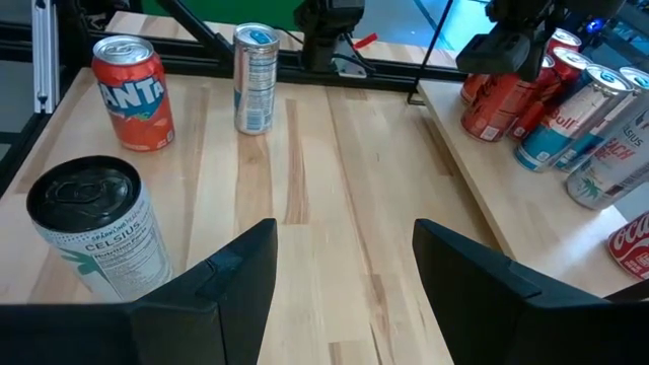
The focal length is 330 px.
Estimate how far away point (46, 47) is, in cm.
41.0
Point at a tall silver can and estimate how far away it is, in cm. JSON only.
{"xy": [256, 40], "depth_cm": 37.0}
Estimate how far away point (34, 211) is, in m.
0.170
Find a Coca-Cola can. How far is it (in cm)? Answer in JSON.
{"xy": [627, 243], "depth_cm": 34.8}
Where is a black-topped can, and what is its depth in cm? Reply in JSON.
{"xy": [88, 203], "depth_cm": 17.9}
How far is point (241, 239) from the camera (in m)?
0.087
